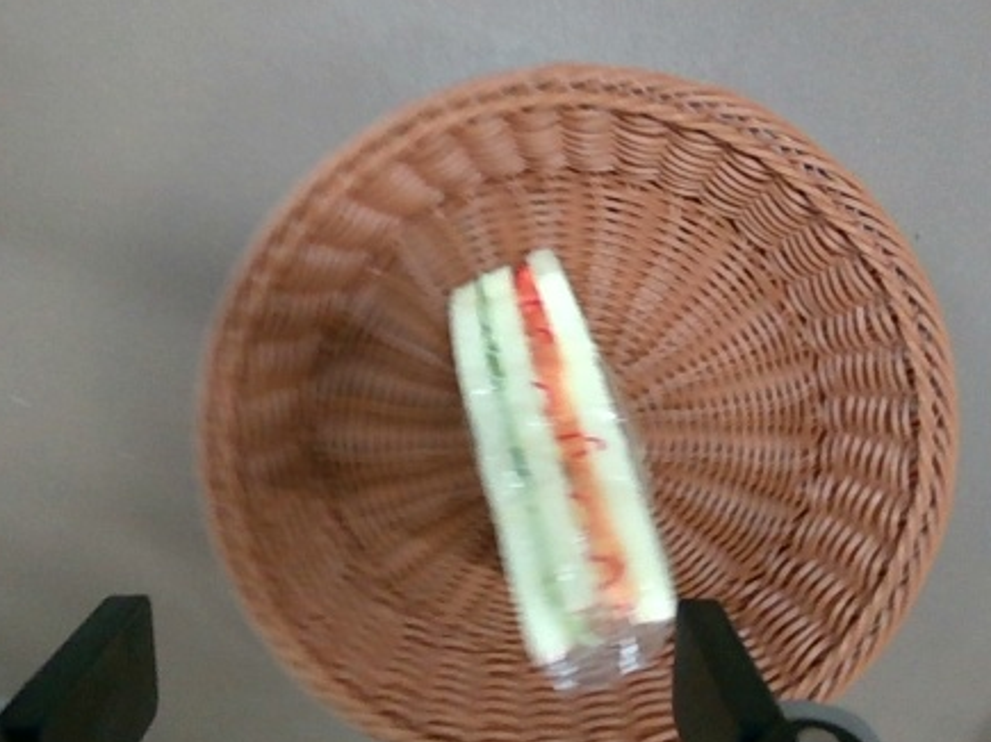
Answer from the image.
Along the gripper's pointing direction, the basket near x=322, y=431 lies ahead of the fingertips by 21.9 cm.
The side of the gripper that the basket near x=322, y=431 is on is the left.
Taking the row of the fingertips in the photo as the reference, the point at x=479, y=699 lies below it.
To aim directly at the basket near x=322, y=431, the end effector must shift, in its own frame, down.
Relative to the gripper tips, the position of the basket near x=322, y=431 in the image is higher.
